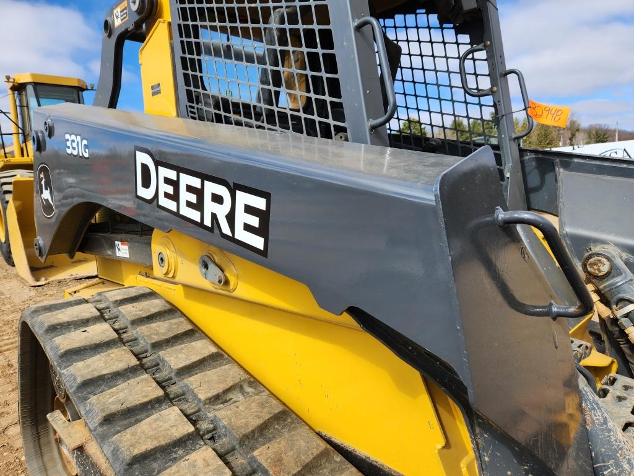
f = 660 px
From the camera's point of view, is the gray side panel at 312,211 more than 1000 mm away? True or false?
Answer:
True.
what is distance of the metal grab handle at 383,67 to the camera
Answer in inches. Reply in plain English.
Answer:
The metal grab handle at 383,67 sits 87.7 in from the camera.
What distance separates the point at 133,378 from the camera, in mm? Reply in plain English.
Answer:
The point at 133,378 is at a depth of 2461 mm.
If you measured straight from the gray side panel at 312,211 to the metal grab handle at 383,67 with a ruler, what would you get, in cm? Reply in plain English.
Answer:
The straight-line distance between the gray side panel at 312,211 and the metal grab handle at 383,67 is 62.8 cm.
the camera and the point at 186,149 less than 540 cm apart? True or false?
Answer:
True.
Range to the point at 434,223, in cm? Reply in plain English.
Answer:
The z-distance from the camera to the point at 434,223 is 168.0 cm.
